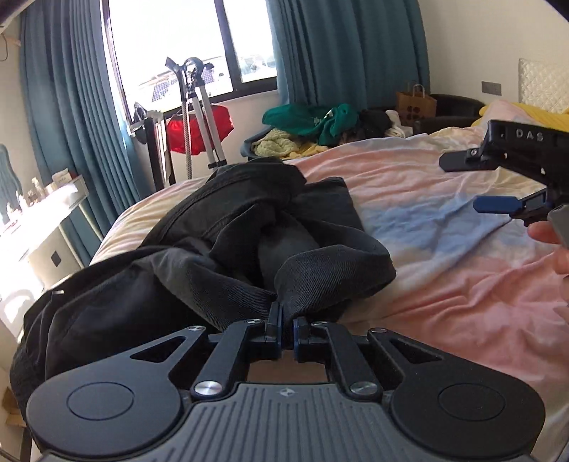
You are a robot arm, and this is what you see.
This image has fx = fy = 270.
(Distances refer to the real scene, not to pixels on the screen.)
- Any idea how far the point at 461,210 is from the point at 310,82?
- 158.0 cm
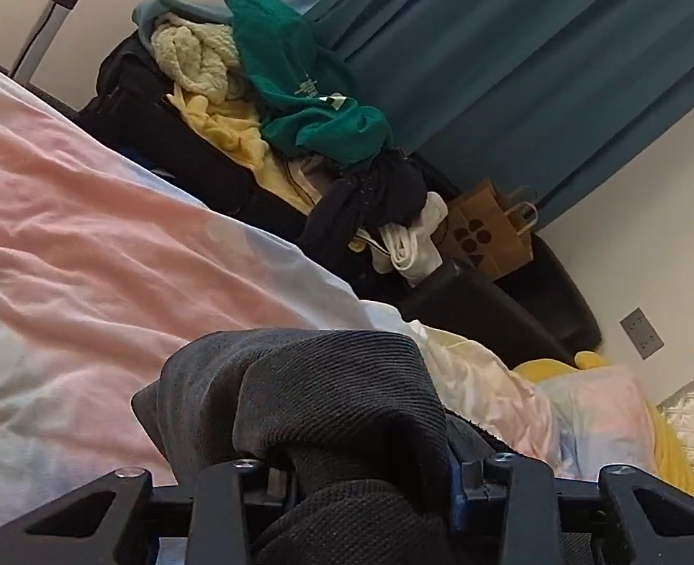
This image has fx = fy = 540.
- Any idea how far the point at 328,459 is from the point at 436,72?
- 170.0 cm
